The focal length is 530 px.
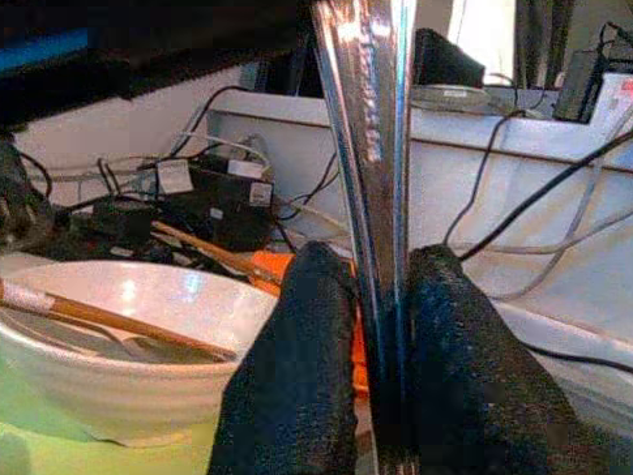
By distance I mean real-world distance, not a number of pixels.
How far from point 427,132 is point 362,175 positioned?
54.3cm

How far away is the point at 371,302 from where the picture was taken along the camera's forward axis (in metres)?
0.084

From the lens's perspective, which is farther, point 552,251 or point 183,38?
point 552,251

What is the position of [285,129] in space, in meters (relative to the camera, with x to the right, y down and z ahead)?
(-0.049, -0.163, 0.798)

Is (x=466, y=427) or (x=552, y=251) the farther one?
(x=552, y=251)

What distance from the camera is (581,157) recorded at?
0.479m

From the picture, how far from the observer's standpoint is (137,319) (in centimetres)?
31.6

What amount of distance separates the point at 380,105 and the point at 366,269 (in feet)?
0.086

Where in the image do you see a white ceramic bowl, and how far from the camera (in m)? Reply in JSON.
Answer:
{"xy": [116, 383], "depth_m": 0.223}

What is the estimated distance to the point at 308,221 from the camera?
0.750 m

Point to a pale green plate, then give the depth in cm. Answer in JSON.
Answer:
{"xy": [12, 473], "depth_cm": 22.2}

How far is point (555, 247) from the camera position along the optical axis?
0.489 m

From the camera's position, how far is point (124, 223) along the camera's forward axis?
0.552m

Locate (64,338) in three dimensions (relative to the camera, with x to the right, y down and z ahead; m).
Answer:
(-0.127, 0.051, 0.270)

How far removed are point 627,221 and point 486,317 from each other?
1.515 feet

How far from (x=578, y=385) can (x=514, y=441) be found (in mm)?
451

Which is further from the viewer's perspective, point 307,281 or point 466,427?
point 307,281

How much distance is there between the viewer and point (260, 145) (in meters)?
0.836

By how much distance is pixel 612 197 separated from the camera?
461 mm
